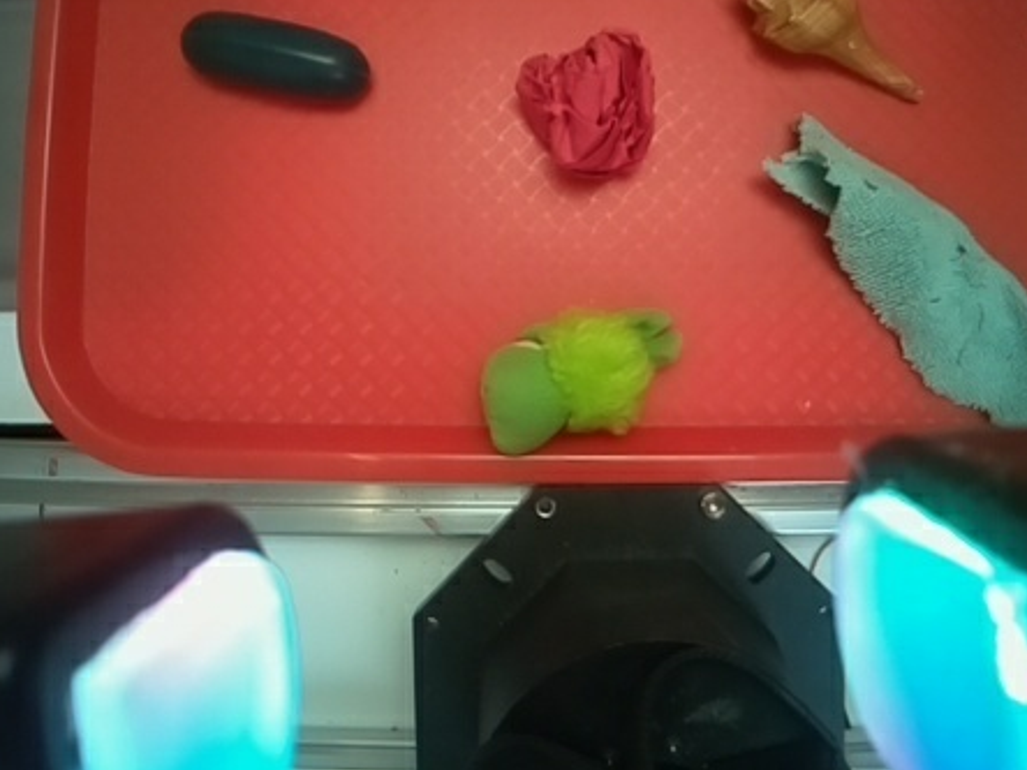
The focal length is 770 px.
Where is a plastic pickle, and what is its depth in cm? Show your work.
Pixel: (276, 61)
Endpoints: (181, 36), (370, 80)
Apparent span = √((370 - 181)² + (80 - 36)²) = 194 px
Real span ≈ 7.3 cm
Depth = focal length × real span / apparent span = 770 × 7.3 / 194 = 29.0 cm
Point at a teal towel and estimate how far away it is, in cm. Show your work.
Pixel: (954, 294)
Endpoints: (888, 328), (982, 246)
Apparent span = √((982 - 888)² + (328 - 246)²) = 125 px
Real span ≈ 4.6 cm
Depth = focal length × real span / apparent span = 770 × 4.6 / 125 = 28.3 cm
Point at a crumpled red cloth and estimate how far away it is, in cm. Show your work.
Pixel: (588, 105)
Endpoints: (571, 49), (618, 177)
Apparent span = √((618 - 571)² + (177 - 49)²) = 136 px
Real span ≈ 5.0 cm
Depth = focal length × real span / apparent span = 770 × 5.0 / 136 = 28.3 cm
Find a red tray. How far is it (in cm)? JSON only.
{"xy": [329, 320], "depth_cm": 28.5}
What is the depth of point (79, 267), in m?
0.281
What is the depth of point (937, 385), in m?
0.281
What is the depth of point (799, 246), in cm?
29.0
